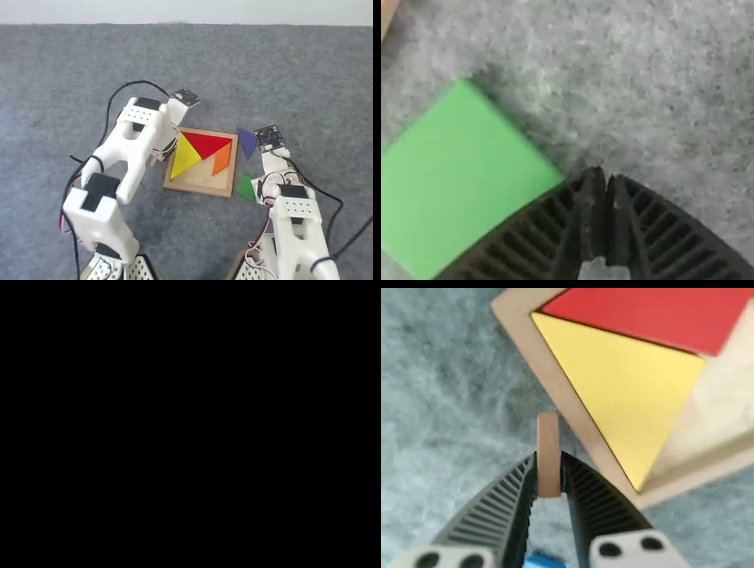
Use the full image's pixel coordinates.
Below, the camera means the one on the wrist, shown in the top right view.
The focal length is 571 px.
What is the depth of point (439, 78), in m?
0.122
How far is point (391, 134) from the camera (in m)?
0.122
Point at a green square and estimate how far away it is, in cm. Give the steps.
Position in the image: (443, 194)
Edges: (381, 248), (514, 127)
Apparent size = √((514 - 381)² + (248 - 127)²) = 180 px
Real size ≈ 3.4 cm
Distance = focal length × real size / apparent size = 571 × 3.4 / 180 = 10.8 cm
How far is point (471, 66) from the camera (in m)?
0.122
